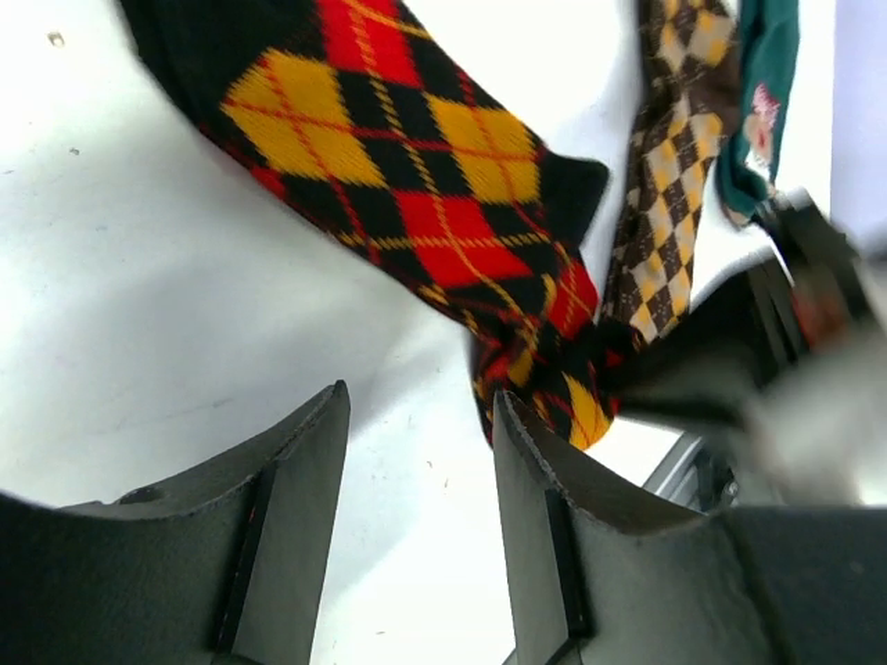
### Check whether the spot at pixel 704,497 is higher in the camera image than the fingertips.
no

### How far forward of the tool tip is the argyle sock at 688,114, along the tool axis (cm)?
roughly 19.4 cm

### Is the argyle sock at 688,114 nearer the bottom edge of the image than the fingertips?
no

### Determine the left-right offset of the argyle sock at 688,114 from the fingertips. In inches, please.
5.3 in to the right

